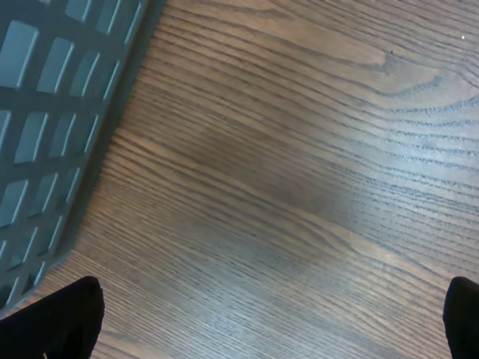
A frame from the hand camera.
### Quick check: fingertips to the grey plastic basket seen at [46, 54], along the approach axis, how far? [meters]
0.082 meters

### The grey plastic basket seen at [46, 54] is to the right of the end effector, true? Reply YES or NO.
NO

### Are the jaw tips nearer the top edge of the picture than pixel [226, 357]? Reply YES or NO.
YES

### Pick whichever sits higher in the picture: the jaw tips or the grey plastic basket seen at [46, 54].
the grey plastic basket seen at [46, 54]

